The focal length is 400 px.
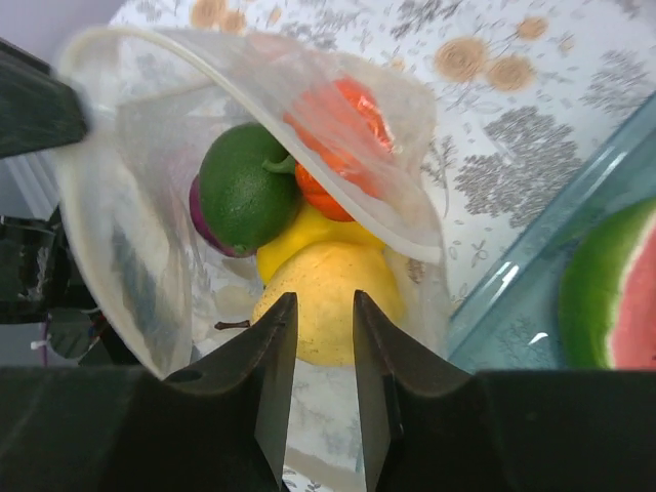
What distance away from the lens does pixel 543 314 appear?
27.3cm

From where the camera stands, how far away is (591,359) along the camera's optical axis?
223 millimetres

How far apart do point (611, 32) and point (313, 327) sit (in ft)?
0.976

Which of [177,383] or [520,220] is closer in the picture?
[177,383]

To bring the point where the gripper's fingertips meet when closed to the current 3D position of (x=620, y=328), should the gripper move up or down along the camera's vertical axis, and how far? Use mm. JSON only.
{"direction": "down", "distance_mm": 22}

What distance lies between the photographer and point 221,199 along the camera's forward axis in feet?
0.786

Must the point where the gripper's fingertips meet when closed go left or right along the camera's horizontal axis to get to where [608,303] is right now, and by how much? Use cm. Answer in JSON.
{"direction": "right", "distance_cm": 15.2}

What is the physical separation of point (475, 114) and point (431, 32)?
0.085 metres

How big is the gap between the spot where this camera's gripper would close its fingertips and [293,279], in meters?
0.079

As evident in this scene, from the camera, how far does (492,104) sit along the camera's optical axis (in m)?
0.308

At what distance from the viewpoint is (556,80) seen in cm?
29.4

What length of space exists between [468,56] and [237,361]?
0.324 m

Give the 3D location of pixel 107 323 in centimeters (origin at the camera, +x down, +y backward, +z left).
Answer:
(7.4, -40.7, 22.5)

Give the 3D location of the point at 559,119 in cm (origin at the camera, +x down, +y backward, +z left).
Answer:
(-9.5, -28.9, -16.7)

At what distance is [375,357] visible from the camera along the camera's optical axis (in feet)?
0.296

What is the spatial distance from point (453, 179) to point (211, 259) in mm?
224

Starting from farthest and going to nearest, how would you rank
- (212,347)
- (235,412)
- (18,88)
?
1. (212,347)
2. (18,88)
3. (235,412)

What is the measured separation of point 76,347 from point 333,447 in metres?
0.294

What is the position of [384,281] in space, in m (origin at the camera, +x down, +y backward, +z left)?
(0.018, -0.231, -0.032)

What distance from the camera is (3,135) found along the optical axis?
0.285 feet

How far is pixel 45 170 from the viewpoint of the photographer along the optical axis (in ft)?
1.602

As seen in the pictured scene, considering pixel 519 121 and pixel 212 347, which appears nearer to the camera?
pixel 519 121

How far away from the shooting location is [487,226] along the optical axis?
0.968 ft

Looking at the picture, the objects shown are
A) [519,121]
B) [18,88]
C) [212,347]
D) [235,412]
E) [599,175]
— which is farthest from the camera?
[212,347]

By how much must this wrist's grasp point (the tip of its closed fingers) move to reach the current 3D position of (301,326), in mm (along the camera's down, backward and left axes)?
(22, -70, 13)

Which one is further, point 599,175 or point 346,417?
point 346,417
